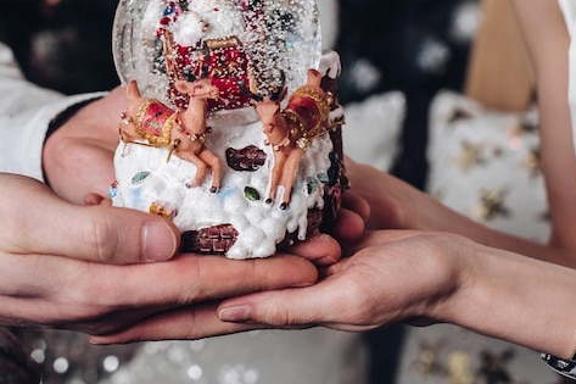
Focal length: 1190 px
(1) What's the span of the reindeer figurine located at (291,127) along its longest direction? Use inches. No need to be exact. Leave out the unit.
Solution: 2
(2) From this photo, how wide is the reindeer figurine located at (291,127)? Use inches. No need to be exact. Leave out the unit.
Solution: 1
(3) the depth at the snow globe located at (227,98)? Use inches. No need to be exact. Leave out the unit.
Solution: 21
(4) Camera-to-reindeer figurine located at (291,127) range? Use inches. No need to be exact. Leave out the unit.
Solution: 20
